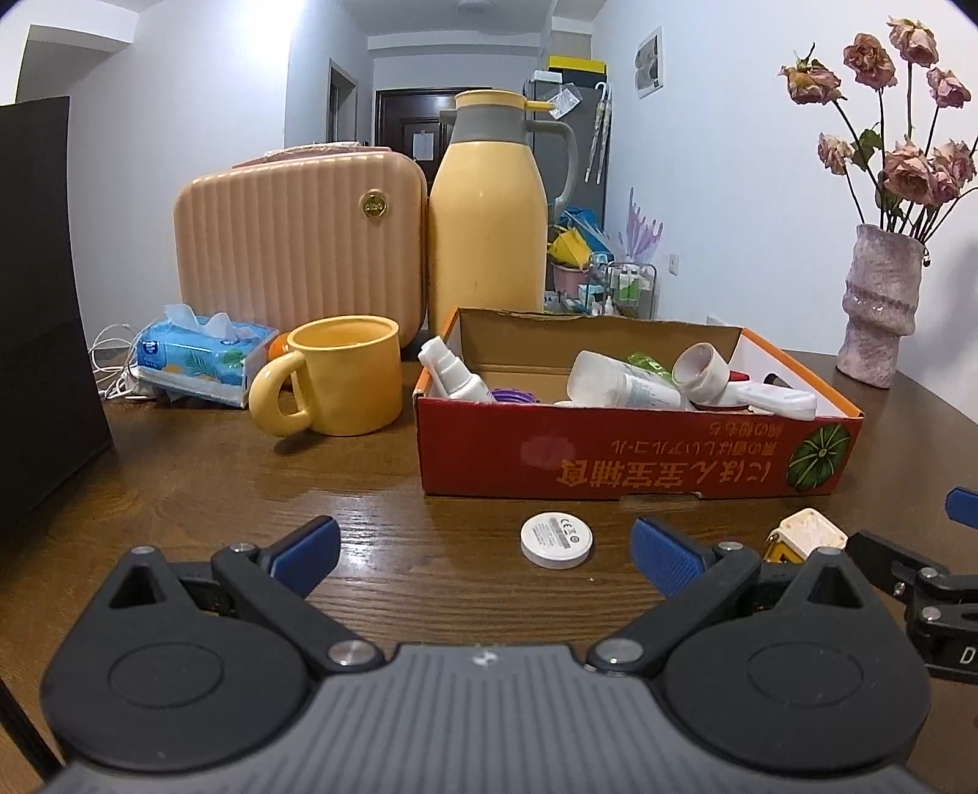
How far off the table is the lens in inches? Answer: It's 7.1in up.
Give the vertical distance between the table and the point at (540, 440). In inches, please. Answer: It's 1.9in up.
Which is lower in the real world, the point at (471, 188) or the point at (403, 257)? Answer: It's the point at (403, 257).
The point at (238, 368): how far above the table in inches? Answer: Its height is 1.7in.
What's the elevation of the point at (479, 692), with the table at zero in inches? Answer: Its height is 4.9in.
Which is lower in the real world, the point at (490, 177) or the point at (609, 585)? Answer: It's the point at (609, 585).
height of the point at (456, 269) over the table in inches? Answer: It's 4.2in up.
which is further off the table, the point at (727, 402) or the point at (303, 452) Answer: The point at (727, 402) is higher.
